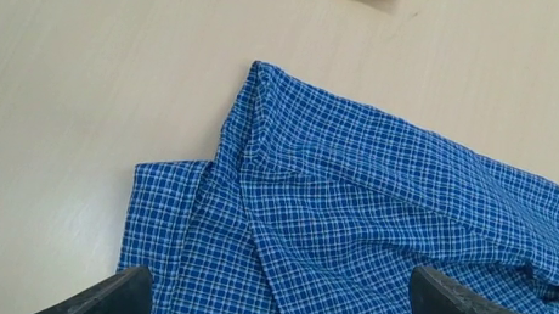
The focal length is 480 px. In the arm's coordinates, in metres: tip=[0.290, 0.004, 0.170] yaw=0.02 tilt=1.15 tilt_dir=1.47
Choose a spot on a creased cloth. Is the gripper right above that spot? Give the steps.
Creased cloth: pixel (393, 242)
Where the gripper would land: (226, 309)
Error right in the picture ≈ 0.107 m
Error up in the picture ≈ 0.044 m
Picture right, in the arm's axes = (cos(yaw), sin(yaw)) = (cos(0.02), sin(0.02)) = (1.000, 0.020)
Picture up, in the arm's axes = (-sin(yaw), cos(yaw)) = (-0.020, 1.000)
Move = error right × picture right + error up × picture up = 0.107 × (1.000, 0.020) + 0.044 × (-0.020, 1.000) = (0.106, 0.046) m
New position = tip + move = (0.290, 0.004) + (0.106, 0.046) = (0.396, 0.050) m
Length of the move = √(0.106² + 0.046²) = 0.116 m
Lined up (within 0.02 m)? 0.116 ≥ 0.02, so no
